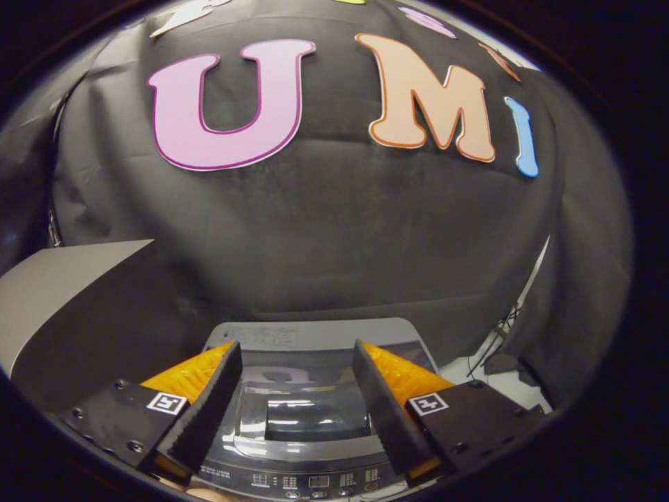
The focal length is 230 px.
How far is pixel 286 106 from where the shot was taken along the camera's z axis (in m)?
0.279

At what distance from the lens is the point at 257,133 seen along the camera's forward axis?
0.298 meters

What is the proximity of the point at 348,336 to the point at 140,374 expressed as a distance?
1.057ft

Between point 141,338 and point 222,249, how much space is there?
242 millimetres

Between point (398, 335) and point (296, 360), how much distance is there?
182 millimetres

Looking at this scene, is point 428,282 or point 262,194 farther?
point 428,282

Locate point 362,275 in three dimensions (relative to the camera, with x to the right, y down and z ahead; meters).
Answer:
(0.058, 0.057, 0.461)

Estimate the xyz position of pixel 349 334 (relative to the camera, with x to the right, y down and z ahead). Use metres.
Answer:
(0.029, 0.162, 0.367)

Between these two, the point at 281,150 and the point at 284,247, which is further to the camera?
the point at 284,247

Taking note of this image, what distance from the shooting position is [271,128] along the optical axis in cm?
29.6

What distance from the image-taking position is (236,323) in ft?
1.205

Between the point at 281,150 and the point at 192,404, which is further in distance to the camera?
the point at 281,150

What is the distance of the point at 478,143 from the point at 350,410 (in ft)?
1.938

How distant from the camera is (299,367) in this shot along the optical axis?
11.67 inches

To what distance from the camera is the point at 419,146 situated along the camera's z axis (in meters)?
0.334

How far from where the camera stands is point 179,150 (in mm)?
286

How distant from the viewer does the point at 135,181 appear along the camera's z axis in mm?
285
